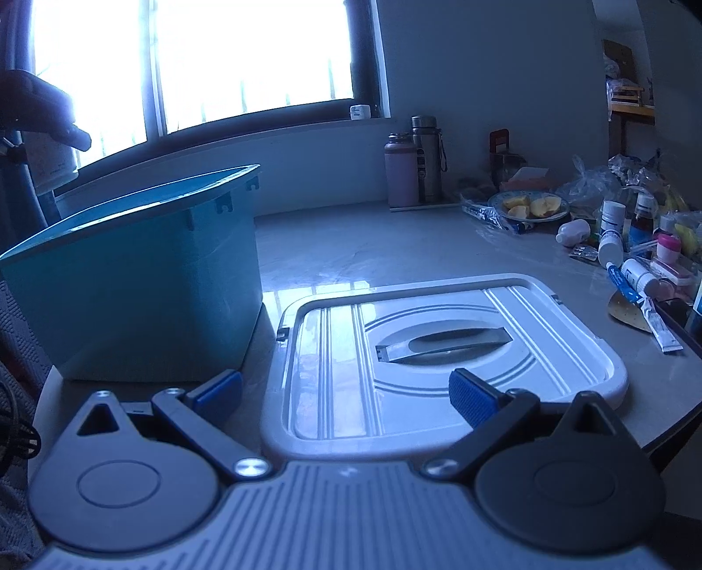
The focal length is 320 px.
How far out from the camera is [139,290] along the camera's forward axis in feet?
0.72

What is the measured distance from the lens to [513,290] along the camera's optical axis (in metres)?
0.36

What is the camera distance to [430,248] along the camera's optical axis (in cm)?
53.3

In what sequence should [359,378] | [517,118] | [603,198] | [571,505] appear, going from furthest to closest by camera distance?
[517,118] > [603,198] > [359,378] > [571,505]

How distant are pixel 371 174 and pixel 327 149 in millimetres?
139

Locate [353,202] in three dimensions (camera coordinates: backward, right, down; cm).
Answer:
(-88.1, 1.2, -25.7)

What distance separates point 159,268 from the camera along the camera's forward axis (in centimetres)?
21.2

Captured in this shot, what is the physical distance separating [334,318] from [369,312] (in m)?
0.04

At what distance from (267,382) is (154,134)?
3.232 feet

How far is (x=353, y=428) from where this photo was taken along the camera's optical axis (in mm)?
212

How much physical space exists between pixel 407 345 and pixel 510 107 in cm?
84.9

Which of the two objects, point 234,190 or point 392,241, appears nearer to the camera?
point 234,190

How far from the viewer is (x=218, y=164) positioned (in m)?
0.81

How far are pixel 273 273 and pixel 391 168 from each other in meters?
0.44

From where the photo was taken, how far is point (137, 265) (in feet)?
0.68

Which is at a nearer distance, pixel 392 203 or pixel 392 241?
pixel 392 241

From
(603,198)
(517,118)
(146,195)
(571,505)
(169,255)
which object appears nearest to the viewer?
(571,505)

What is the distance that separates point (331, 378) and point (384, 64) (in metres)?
0.83

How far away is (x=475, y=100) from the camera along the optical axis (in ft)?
2.44

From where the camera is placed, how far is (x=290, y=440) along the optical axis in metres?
0.20

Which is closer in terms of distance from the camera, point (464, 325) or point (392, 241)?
point (464, 325)

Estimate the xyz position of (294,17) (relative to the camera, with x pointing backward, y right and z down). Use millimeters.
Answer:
(-756, -177, -896)

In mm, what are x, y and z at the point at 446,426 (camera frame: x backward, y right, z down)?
(-201, 65, 88)
